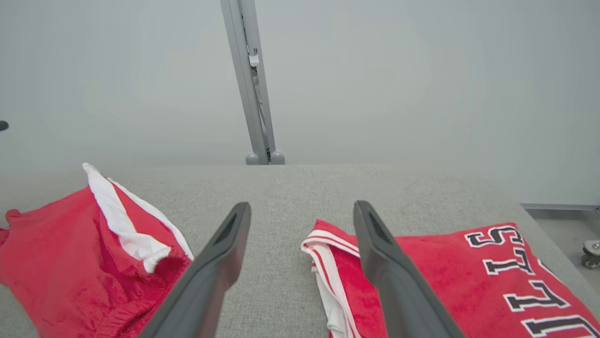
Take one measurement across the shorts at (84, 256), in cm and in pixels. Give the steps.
Actual size ~ 15.5 cm
Endpoints: (35, 325), (131, 193)
Size in the image = sqrt((131 - 35)**2 + (325 - 193)**2) = 163 px
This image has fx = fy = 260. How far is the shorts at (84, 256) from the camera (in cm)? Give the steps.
Distance = focal length * actual size / size in the image = 260 * 15.5 / 163 = 24.7 cm
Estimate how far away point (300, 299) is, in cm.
21.9
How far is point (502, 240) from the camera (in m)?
0.230
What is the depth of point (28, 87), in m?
0.649
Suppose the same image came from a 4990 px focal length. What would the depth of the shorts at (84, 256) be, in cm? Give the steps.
Distance = focal length * actual size / size in the image = 4990 * 15.5 / 163 = 474.5 cm
